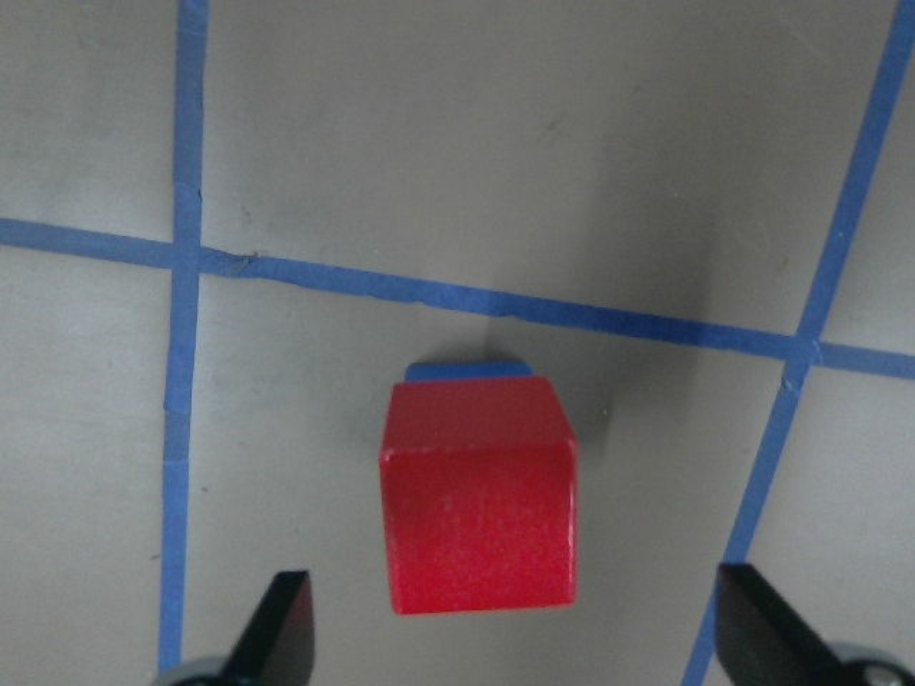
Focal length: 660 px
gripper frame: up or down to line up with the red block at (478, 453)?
Up.
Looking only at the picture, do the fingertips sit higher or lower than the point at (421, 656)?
Higher.
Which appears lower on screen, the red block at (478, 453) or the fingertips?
The fingertips.
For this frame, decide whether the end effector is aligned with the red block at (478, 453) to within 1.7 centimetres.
No.
